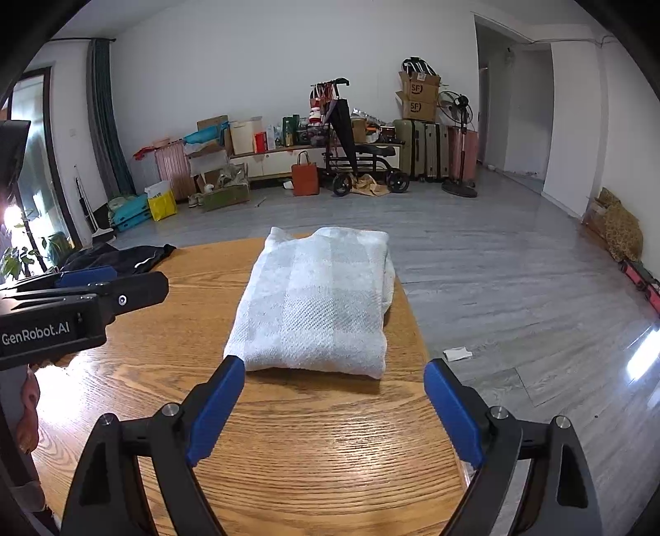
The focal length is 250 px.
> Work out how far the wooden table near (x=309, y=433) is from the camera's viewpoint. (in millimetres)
The wooden table near (x=309, y=433) sits about 256 millimetres away.
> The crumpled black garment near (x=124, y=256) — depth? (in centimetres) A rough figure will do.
It's roughly 53 centimetres from the lens.
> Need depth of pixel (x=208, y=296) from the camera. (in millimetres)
Somewhere near 462 millimetres.
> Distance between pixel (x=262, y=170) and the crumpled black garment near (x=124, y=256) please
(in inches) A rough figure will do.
Around 79 inches, point to point.
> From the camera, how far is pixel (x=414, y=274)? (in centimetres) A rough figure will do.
Approximately 116 centimetres.
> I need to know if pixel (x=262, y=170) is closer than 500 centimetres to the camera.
yes
